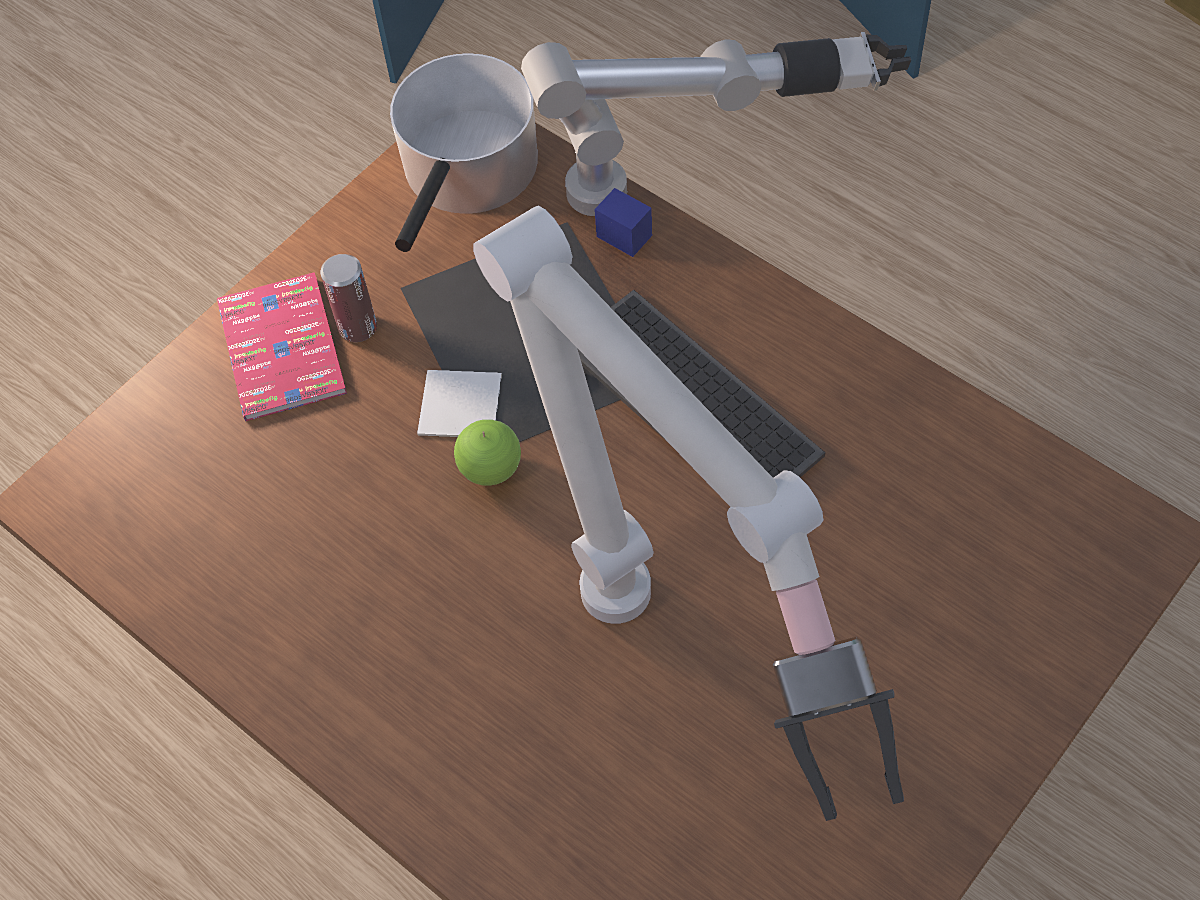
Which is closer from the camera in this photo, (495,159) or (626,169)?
(495,159)

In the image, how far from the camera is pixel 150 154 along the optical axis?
3540 mm

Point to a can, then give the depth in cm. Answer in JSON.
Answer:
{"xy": [349, 297], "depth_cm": 211.9}

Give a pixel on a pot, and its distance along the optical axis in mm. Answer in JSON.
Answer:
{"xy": [463, 126], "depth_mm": 2395}

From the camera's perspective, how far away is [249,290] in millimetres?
2246

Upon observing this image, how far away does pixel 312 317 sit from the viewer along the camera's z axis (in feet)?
7.276

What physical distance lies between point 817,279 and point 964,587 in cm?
140.2

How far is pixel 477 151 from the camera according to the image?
2369 mm

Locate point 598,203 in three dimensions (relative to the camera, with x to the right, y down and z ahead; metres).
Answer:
(-0.002, -0.344, 2.274)

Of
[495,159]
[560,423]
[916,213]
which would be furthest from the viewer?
[916,213]

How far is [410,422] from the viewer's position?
2.140m

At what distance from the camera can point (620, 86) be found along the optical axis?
2134 mm

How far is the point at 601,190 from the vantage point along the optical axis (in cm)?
228.0

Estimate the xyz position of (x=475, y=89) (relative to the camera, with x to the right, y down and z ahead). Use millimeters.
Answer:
(-181, -525, 2373)

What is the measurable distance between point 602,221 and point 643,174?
1238 mm

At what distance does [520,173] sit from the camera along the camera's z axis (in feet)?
7.536

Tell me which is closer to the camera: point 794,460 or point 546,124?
point 794,460

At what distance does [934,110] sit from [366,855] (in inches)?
76.90

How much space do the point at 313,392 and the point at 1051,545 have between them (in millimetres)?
965
